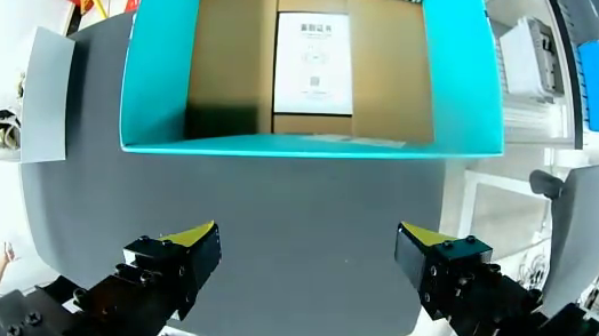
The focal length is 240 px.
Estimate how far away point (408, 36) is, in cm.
34.3
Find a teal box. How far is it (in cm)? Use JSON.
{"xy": [160, 45], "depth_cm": 24.5}
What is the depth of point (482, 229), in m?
0.490
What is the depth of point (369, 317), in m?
0.357
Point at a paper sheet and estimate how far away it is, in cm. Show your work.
Position in the image: (313, 61)
Endpoints: (276, 64), (350, 64)
Span in pixels = 350 - 276 = 74 px
Real span ≈ 11.1 cm
Distance = focal length · real span / span in pixels = 240 · 11.1 / 74 = 36.0 cm
